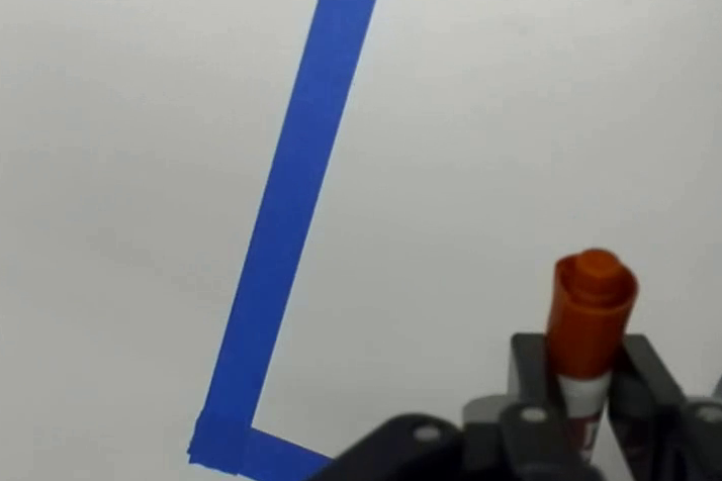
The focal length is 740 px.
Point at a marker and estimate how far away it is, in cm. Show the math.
Location: (593, 301)
Endpoints: (546, 340), (613, 359)
Apparent size = √((613 − 546)² + (359 − 340)²) = 70 px
Physical size ≈ 1.5 cm
Depth = focal length × physical size / apparent size = 740 × 1.5 / 70 = 15.9 cm
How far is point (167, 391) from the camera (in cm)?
34.4
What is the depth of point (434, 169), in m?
0.303
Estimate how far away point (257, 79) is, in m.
0.311
